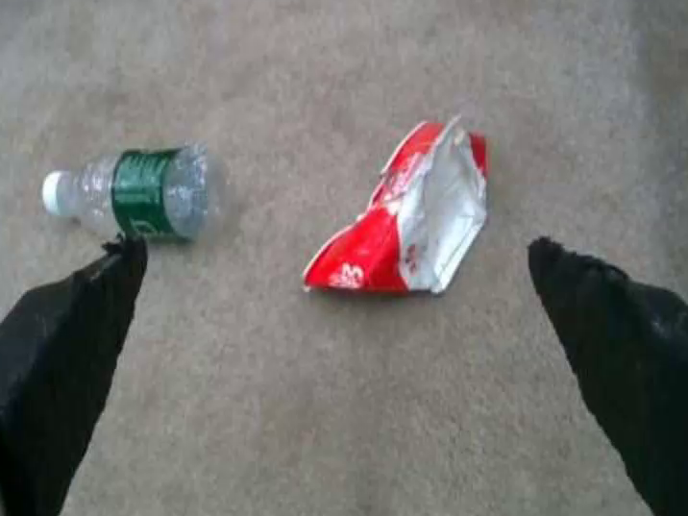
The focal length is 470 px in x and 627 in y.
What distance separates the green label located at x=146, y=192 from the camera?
Somewhere near 14.3 in.

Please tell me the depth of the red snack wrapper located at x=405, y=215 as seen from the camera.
12.1 in.

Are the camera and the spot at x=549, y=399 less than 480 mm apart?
yes

